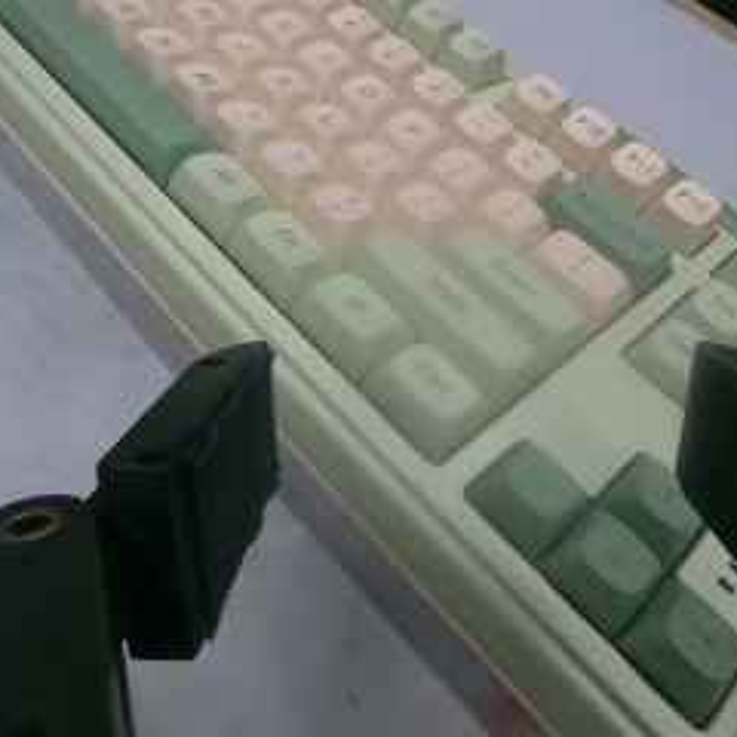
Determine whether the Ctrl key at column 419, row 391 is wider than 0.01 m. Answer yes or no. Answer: Yes
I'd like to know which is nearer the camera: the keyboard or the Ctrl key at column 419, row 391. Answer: The Ctrl key
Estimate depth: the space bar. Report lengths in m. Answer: 0.159 m
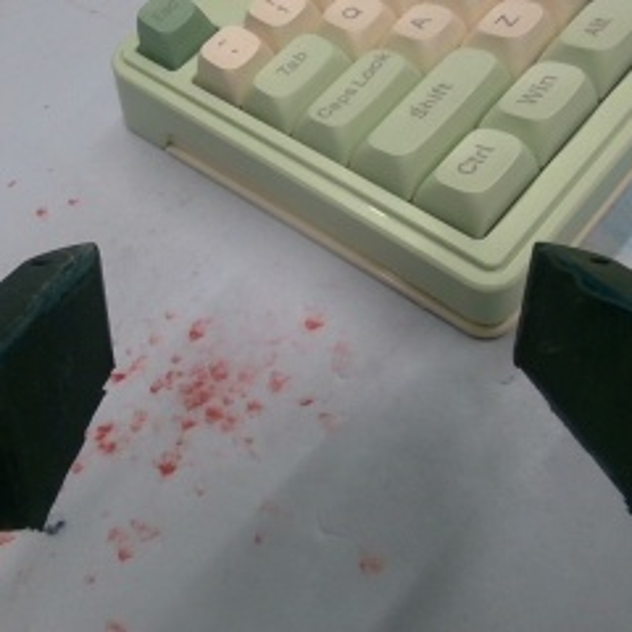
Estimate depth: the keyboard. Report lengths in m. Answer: 0.127 m
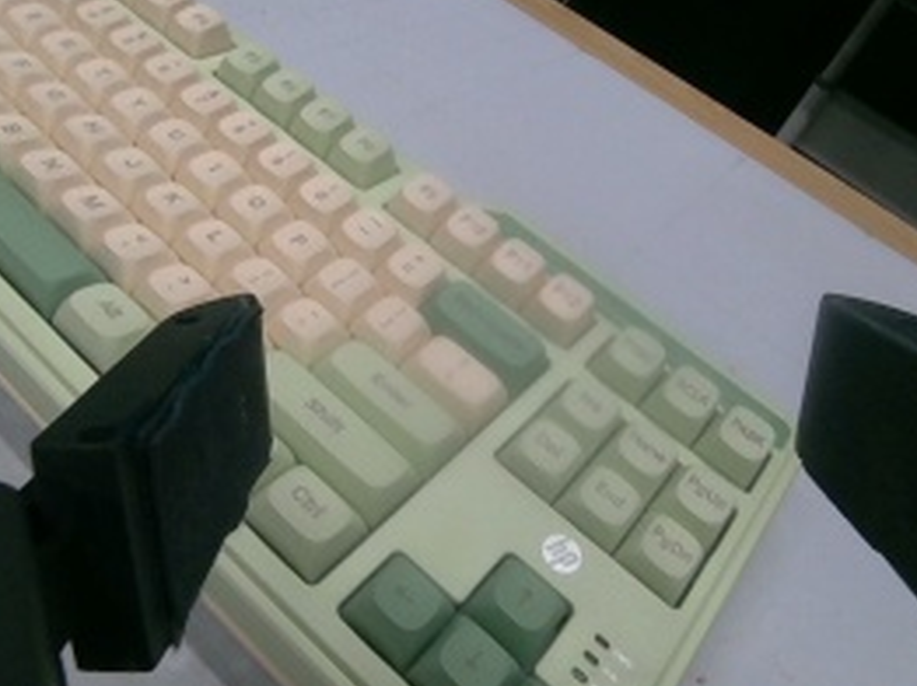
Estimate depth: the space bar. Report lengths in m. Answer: 0.194 m
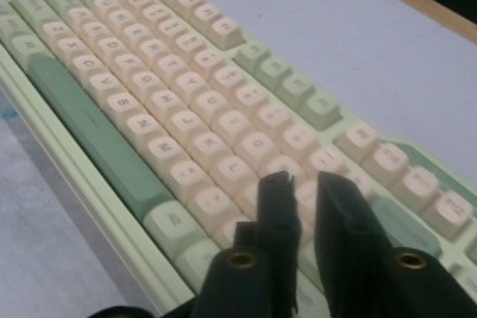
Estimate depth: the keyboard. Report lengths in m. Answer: 0.188 m
